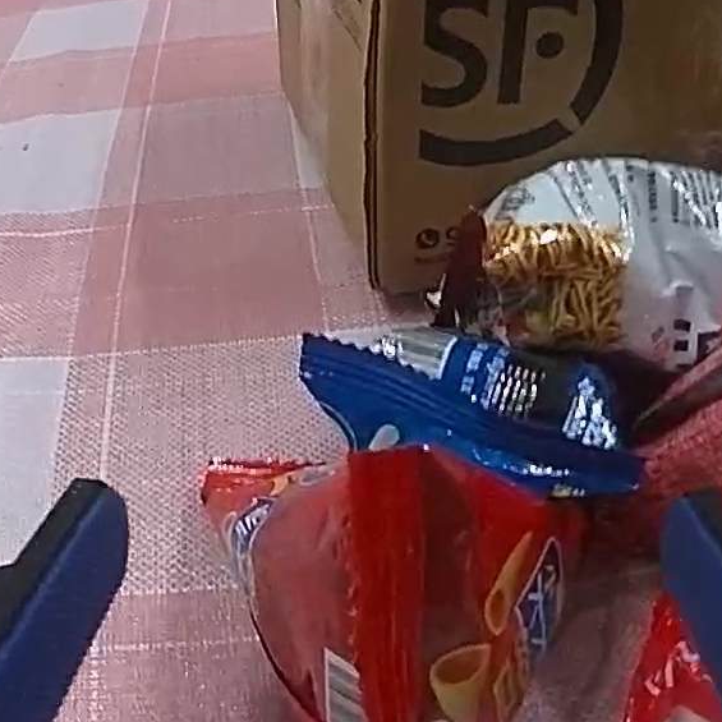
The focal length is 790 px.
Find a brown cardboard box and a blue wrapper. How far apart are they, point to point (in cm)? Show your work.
Brown cardboard box: at (481, 15), depth ≈ 21.8 cm
Blue wrapper: at (530, 419), depth ≈ 17.5 cm
Difference in the image plane ≈ 10.8 cm
Depth difference = 21.8 - 17.5 = 4.3 cm
Distance = √(difference in the image plane² + depth difference²) = √(10.8² + 4.3²) = 11.6 cm
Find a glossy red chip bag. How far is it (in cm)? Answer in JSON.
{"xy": [403, 580], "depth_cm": 11.7}
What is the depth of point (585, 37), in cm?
23.1
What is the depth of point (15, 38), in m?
0.498
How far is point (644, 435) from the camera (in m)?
0.202
